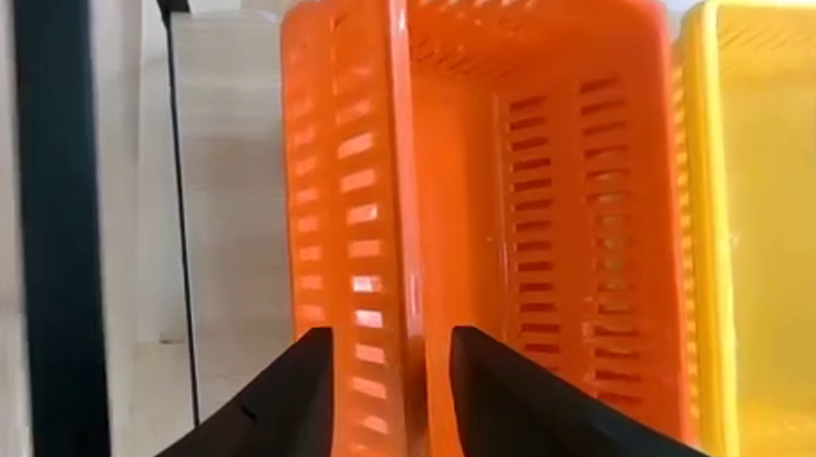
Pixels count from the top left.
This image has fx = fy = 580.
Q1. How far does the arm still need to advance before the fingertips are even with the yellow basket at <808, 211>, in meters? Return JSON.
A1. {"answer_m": 0.15}

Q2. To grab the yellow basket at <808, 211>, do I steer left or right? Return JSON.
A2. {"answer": "right"}

